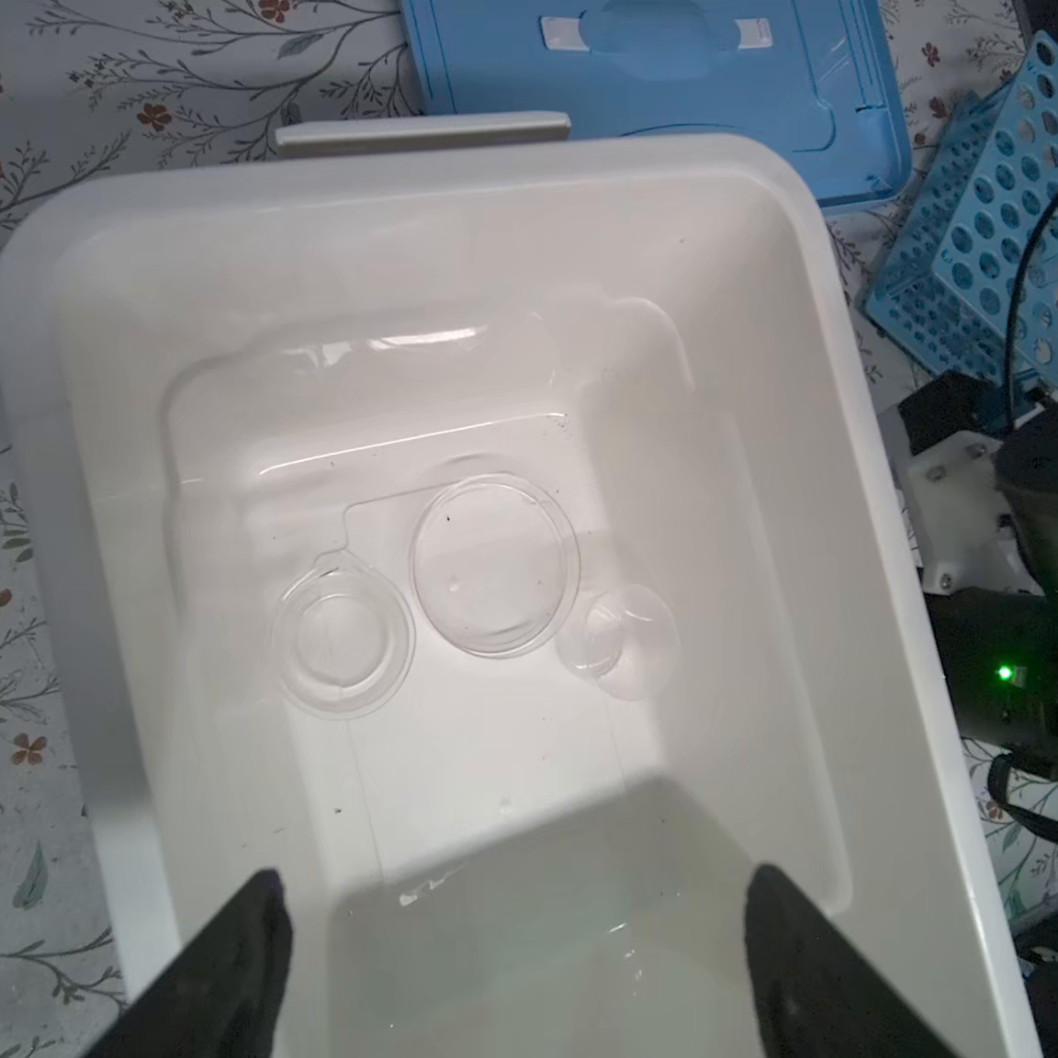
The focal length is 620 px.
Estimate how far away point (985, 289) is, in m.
0.38
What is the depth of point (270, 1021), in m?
0.09
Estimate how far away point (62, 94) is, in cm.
30.7
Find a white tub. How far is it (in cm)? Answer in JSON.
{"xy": [110, 572], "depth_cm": 14.5}
